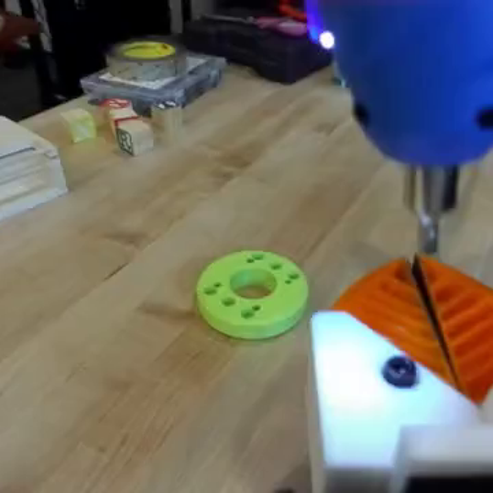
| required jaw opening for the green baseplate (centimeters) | 9 |
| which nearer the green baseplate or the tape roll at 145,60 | green baseplate |
